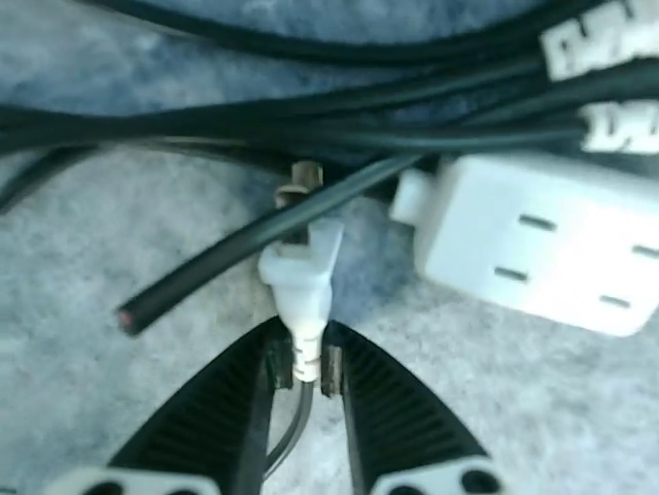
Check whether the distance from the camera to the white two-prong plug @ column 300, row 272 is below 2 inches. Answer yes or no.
no
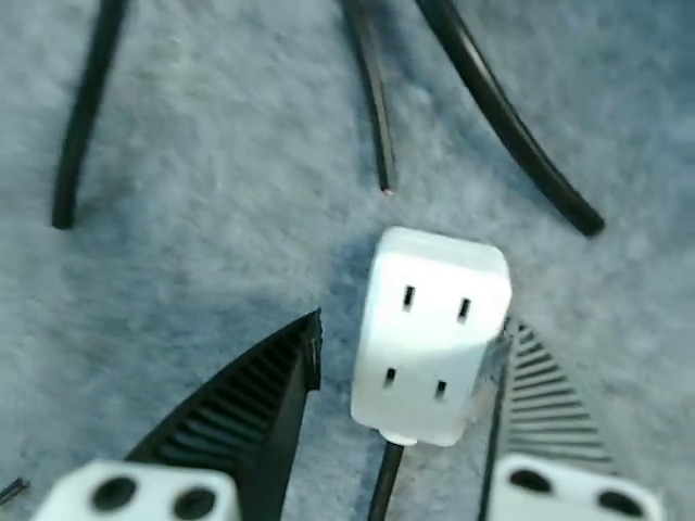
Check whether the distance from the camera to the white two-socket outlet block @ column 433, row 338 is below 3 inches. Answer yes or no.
no
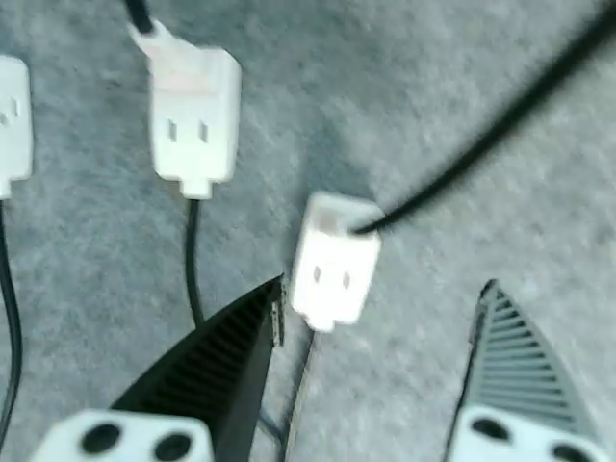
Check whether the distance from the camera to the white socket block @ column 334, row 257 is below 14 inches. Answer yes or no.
yes
